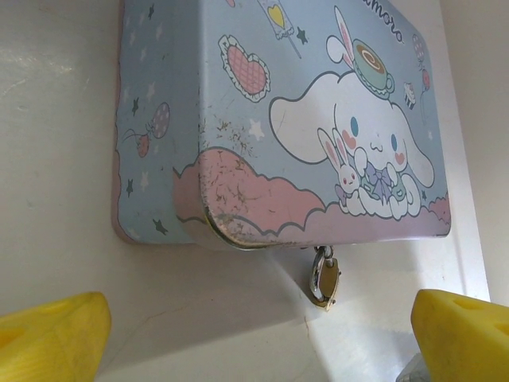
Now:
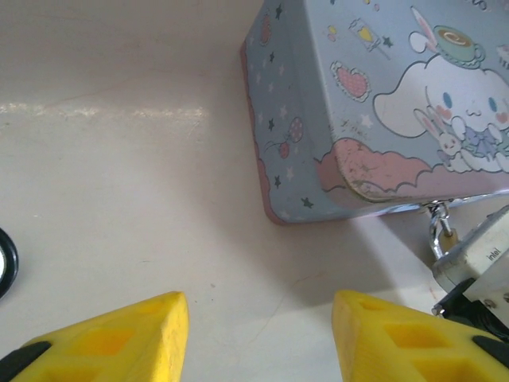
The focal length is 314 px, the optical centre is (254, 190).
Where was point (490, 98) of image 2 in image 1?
[393, 135]
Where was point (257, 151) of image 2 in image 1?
[115, 138]
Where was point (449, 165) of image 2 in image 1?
[345, 204]
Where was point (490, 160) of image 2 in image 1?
[384, 204]
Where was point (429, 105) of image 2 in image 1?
[334, 127]
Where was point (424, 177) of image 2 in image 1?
[315, 217]
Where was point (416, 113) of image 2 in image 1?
[319, 133]
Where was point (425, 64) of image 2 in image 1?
[338, 77]
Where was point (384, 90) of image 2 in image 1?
[287, 94]
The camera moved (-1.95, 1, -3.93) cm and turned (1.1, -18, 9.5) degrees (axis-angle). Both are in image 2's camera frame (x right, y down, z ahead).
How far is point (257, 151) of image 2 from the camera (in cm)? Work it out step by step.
In image 1: (115, 138)
Lens distortion: small
With the camera's turn undone = (115, 138) rotated by (-1.1, 18, -9.5) degrees = (216, 162)
Parallax in x = 216 − 257 = -41 px
Pixels from centre = 216 − 254 = -38 px
Depth = (focal length × move right − pixels from centre × move ahead) / parallax = (314 × (-1.95) − (-38) × (-3.93)) / (-41) = (-612.3 − 149.34) / (-41) = -761.64 / (-41) = 18.6 cm
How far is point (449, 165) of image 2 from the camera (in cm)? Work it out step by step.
In image 1: (345, 204)
Lens distortion: small
With the camera's turn undone = (345, 204) rotated by (-1.1, 18, -9.5) degrees = (469, 186)
Parallax in y = 186 − 165 = 21 px
Pixels from centre = 186 − 190 = -4 px
Depth = (focal length × move down − pixels from centre × move ahead) / parallax = (314 × 1 − (-4) × (-3.93)) / 21 = (314 − 15.72) / 21 = 298.28 / 21 = 14.2 cm
